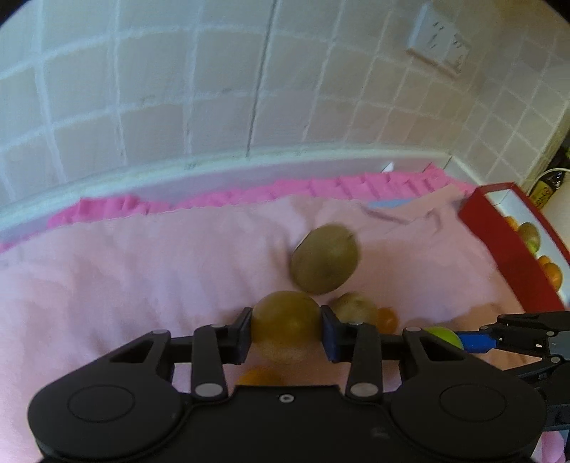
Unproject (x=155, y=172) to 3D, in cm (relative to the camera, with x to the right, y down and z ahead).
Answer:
(-14.5, -8.6, 26.3)

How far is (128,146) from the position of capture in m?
0.23

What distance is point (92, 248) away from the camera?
7.47 inches

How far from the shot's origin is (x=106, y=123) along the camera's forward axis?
19.2cm

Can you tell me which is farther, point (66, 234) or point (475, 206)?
point (475, 206)

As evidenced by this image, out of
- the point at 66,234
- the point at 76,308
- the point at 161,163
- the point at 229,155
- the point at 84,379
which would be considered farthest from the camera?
the point at 229,155

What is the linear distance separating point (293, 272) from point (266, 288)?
2.7 centimetres

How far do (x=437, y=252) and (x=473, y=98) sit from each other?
16.62 inches

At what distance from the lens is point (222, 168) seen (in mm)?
295

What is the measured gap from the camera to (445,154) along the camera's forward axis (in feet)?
1.71

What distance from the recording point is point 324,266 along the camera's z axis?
0.660ft

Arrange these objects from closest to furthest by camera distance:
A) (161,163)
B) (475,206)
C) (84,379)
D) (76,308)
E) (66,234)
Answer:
(84,379) < (76,308) < (66,234) < (161,163) < (475,206)

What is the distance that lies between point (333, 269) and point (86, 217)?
247mm

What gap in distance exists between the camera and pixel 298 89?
268mm

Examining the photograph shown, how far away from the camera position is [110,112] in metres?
0.19

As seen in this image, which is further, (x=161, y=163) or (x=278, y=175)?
(x=278, y=175)

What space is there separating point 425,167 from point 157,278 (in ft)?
1.81

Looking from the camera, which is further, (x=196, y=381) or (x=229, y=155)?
(x=229, y=155)

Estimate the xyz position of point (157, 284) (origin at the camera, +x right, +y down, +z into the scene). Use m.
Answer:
(-0.104, 0.028, 0.197)

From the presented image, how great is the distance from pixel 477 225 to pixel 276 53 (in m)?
0.37

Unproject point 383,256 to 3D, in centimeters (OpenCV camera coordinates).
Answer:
(10.6, 0.8, 27.4)

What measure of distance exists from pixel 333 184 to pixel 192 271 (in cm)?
22.9

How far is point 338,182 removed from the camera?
14.32 inches
